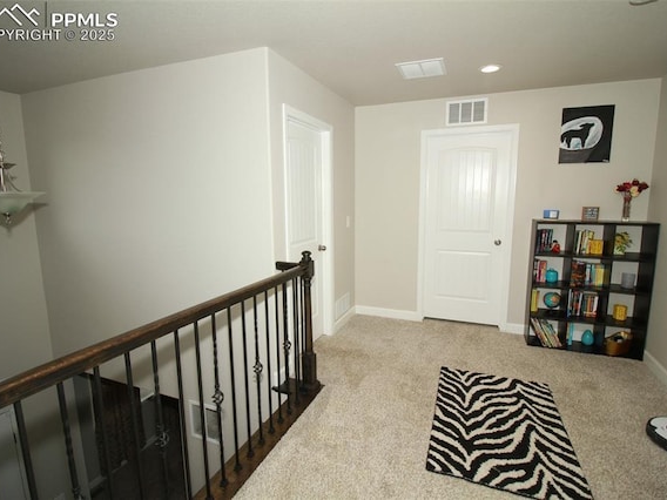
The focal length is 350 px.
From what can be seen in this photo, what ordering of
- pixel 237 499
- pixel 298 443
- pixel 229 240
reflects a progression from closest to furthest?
pixel 237 499 → pixel 298 443 → pixel 229 240

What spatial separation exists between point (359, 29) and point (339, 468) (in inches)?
99.8

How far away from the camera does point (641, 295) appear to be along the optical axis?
292 cm

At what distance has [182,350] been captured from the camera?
308 cm

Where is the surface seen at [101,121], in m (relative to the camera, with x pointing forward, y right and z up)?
(3.11, -2.01, 1.12)

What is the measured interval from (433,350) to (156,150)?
117 inches

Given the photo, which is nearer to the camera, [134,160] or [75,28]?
[75,28]

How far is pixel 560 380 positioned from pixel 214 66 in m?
3.56

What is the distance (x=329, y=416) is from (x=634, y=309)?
2910mm

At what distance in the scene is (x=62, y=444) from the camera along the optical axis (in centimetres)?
395

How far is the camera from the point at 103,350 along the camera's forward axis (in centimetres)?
111

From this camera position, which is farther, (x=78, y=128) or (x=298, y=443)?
(x=78, y=128)

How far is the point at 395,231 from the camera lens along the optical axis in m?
3.98

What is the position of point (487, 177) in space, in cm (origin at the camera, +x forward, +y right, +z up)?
(352, 159, 74)

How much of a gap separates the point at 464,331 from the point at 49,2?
399 cm

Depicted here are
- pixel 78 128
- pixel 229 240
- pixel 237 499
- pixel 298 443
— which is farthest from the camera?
pixel 78 128

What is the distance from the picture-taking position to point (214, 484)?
1.81m

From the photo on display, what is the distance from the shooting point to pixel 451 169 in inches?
144

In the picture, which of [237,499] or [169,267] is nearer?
[237,499]

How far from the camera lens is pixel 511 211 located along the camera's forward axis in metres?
3.45

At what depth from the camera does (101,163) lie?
3.19 meters

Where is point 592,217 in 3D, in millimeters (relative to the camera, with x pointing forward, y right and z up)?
(3139, 2406, 300)

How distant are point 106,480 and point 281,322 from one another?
1.60m
